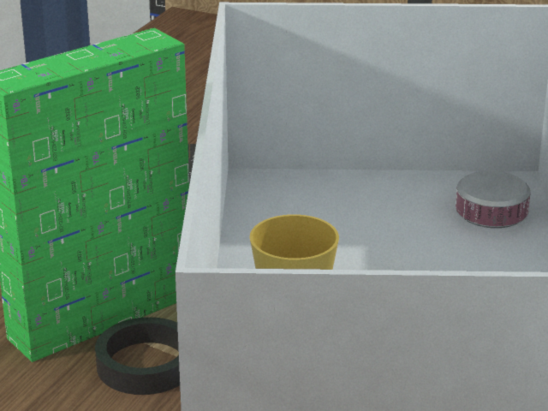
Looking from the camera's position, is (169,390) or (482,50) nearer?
(169,390)

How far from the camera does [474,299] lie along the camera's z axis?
1.104 metres

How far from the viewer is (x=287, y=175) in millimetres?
1704

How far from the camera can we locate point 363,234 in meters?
1.579

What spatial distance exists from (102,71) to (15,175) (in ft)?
0.412

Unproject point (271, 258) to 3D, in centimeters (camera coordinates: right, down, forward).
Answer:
(-0.3, 5.2, 136.9)

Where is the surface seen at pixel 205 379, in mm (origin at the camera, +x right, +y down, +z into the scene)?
(-57, 145, 1149)

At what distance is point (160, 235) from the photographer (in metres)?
1.406

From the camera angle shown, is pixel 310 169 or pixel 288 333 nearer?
pixel 288 333

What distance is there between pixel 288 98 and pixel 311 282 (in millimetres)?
604

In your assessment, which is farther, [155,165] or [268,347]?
[155,165]

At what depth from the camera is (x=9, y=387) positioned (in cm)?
133.1

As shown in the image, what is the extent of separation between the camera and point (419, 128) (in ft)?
5.540

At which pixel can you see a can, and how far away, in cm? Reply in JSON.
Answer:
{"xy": [492, 199], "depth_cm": 157.9}

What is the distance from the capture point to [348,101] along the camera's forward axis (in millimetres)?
1673

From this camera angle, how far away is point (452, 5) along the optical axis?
1.612 m

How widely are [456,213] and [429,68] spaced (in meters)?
0.178

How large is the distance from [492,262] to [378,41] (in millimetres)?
304
